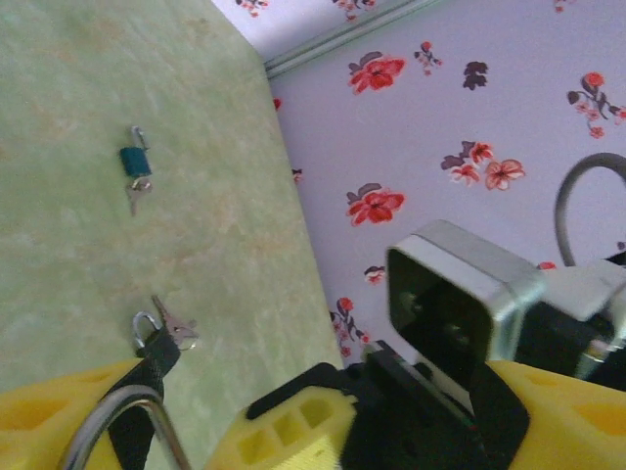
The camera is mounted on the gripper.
[request] Going by the picture, should the key at (133, 196) be shifted right or left to make it more off-centre?
(A) right (B) left
[reply] B
[request] Suppose the picture were reflected as in a mirror. Where would the key at (133, 196) sit relative to the gripper, right or left?
(A) left (B) right
[reply] B
[request] To separate the small teal padlock at (135, 162) from the gripper, is it good advice to move the small teal padlock at (135, 162) toward the camera image's right?
(A) no (B) yes
[reply] A
[request] If you stood in front of the camera looking at it, would the small teal padlock at (135, 162) be on your right?
(A) yes (B) no
[reply] A
